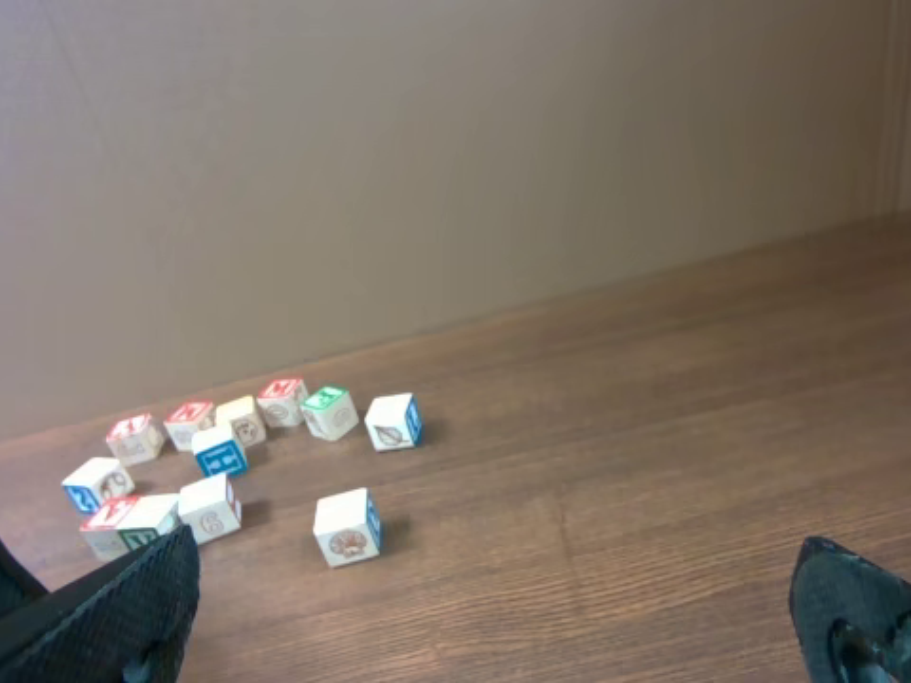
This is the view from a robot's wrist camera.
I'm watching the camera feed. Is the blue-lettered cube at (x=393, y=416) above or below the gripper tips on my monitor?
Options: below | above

above

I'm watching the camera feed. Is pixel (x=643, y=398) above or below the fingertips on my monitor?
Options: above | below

above

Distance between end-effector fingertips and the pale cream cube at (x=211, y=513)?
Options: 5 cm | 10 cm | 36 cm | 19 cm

36 cm

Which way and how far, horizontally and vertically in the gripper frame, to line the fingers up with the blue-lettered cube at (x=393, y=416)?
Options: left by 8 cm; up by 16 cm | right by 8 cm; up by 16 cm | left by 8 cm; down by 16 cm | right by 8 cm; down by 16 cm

left by 8 cm; down by 16 cm

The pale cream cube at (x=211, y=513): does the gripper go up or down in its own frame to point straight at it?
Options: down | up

down

